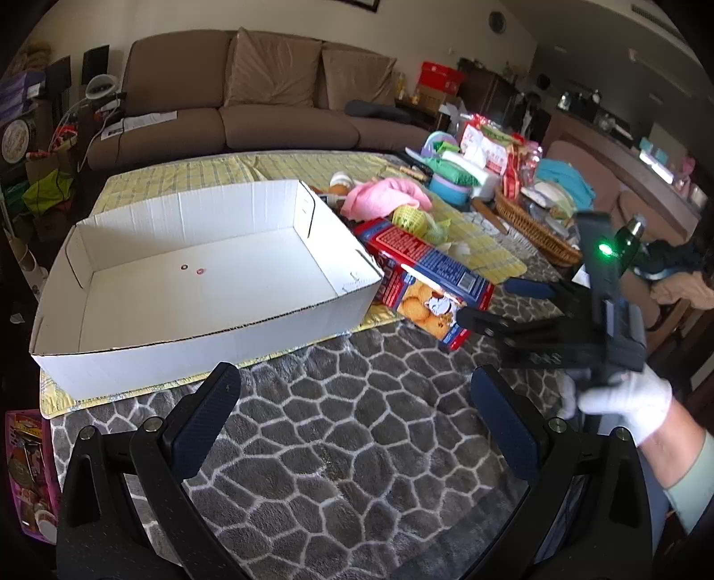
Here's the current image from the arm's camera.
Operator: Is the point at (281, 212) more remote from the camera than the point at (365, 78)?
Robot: No
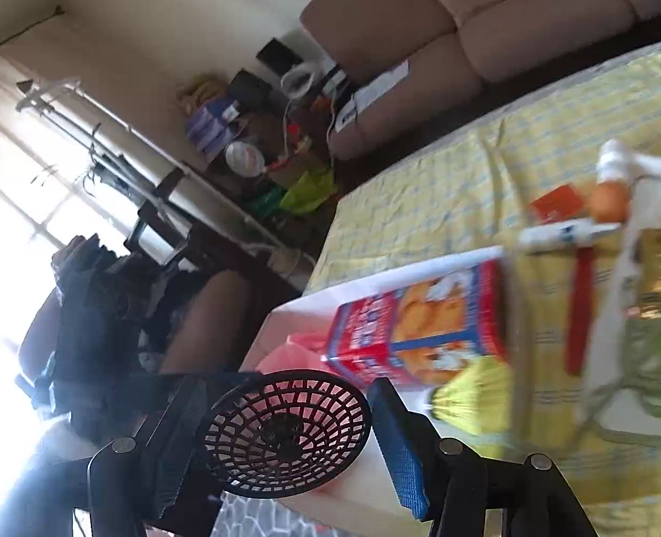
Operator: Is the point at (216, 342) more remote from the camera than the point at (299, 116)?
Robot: No
